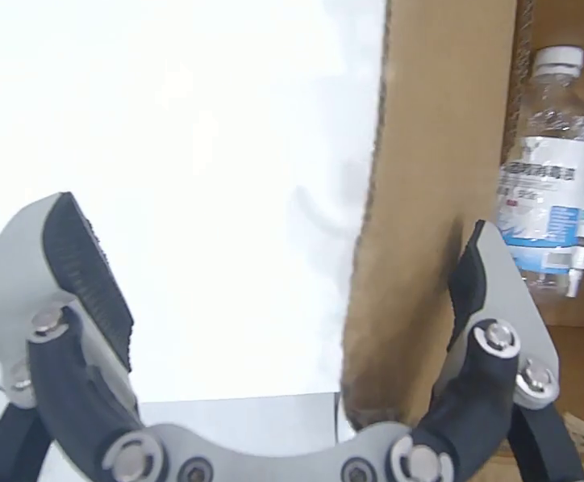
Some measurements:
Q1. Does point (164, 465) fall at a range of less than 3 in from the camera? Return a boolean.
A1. true

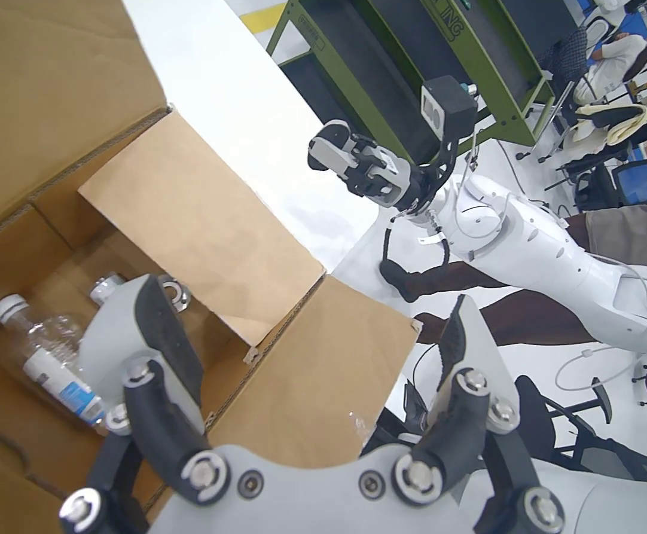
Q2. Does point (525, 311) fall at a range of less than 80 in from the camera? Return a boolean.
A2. true

